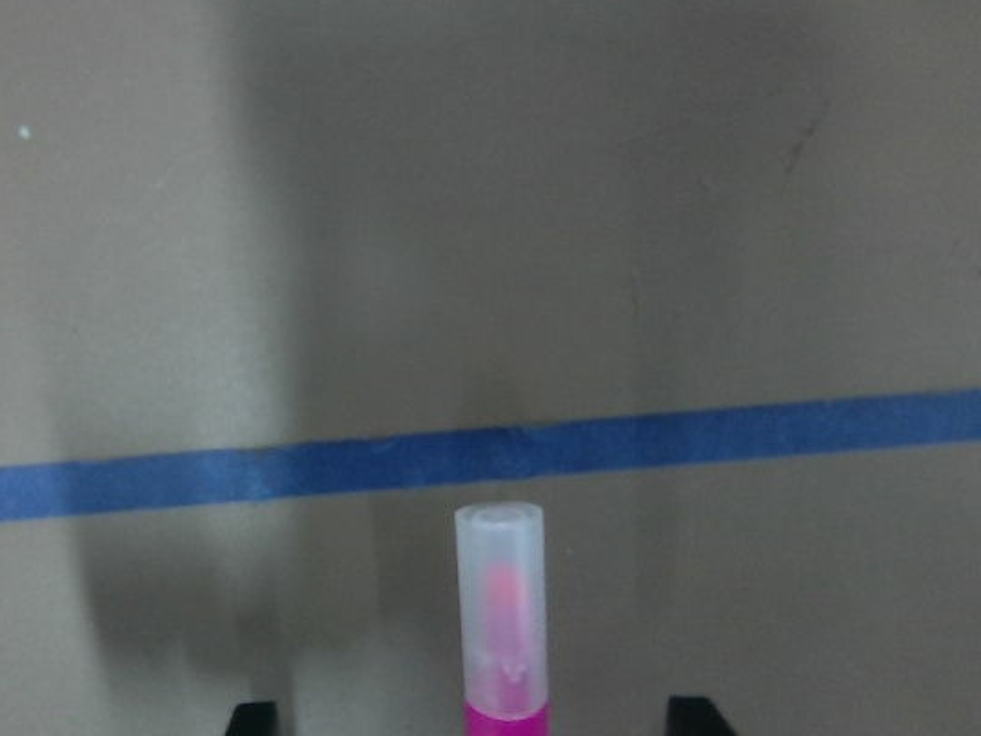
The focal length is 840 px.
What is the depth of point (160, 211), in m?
0.143
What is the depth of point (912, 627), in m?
0.164
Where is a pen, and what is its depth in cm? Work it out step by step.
Position in the image: (498, 535)
Opposite edges: (465, 686), (545, 684)
Size in the image = sqrt((545 - 465)^2 + (686 - 684)^2) = 80 px
True size ≈ 1.5 cm
Depth = focal length * true size / size in the image = 840 * 1.5 / 80 = 15.8 cm
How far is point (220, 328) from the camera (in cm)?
14.7
